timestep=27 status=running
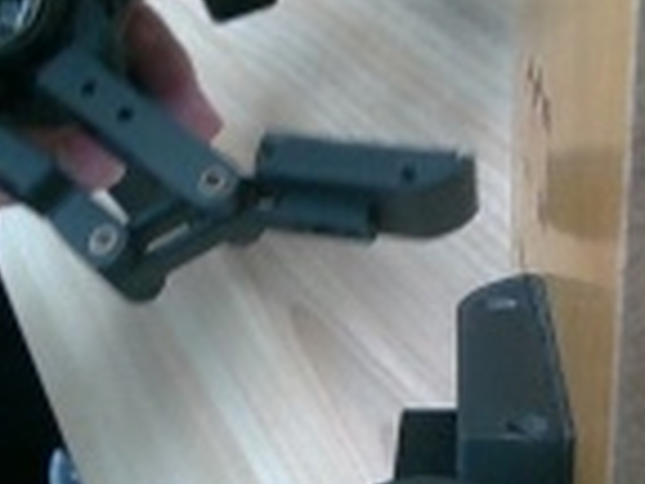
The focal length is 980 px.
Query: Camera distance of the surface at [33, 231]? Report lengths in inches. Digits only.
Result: 19.8
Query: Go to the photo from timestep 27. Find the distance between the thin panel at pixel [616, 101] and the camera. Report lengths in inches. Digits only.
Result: 2.3
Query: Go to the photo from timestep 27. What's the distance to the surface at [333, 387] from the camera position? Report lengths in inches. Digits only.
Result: 11.1
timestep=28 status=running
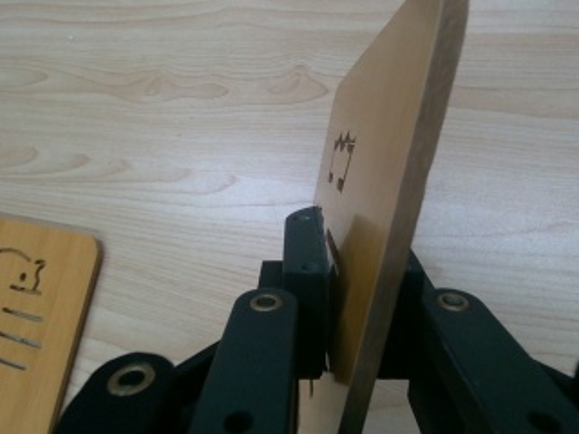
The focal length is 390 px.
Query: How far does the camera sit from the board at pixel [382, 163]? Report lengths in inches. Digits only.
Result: 2.8
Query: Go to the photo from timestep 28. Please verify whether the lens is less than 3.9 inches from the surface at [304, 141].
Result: no
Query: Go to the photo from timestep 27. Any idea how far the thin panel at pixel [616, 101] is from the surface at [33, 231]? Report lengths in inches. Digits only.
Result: 18.5
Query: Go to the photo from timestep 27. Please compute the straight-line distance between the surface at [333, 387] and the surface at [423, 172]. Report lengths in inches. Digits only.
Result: 4.7
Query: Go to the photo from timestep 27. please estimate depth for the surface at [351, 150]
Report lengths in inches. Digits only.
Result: 7.2
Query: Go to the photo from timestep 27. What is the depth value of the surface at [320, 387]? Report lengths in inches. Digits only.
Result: 11.3
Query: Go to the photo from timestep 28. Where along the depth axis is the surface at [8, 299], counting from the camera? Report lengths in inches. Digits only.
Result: 10.3
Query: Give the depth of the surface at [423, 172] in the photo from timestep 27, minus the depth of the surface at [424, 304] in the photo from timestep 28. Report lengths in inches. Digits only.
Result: 4.2
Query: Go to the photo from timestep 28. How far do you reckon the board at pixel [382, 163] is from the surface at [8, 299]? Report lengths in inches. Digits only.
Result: 11.2
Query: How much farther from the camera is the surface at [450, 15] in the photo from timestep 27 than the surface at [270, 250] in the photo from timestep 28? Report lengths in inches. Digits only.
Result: 2.1
